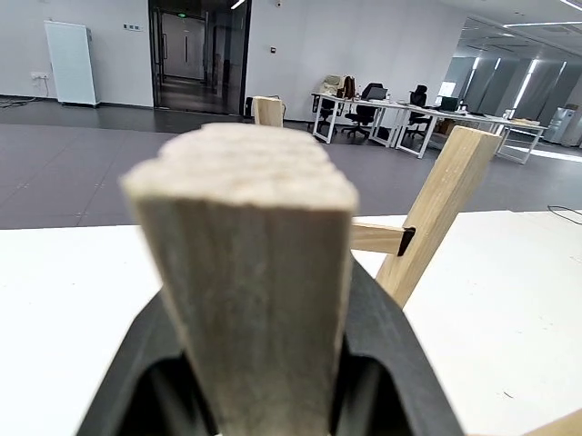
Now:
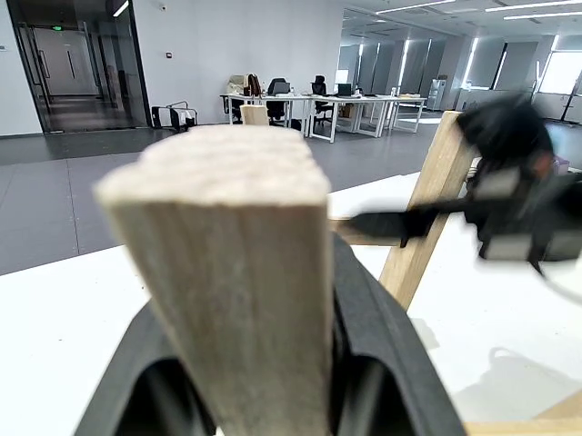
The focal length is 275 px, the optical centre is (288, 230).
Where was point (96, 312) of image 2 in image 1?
hidden
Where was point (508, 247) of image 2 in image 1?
out of view
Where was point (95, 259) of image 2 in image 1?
hidden
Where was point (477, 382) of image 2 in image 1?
out of view
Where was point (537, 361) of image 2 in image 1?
out of view
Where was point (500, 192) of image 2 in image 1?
out of view
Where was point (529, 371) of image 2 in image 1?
out of view
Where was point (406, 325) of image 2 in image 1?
on the gripper
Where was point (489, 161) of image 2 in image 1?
out of view
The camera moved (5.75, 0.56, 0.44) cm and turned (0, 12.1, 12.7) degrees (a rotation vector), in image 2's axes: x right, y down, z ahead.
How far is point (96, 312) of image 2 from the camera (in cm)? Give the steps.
Same point in image 1: hidden, so can't triangulate
Depth by eye: about 31.4 cm
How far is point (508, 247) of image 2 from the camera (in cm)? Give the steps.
Same point in image 1: out of view, so can't triangulate
Depth by eye: about 18.0 cm
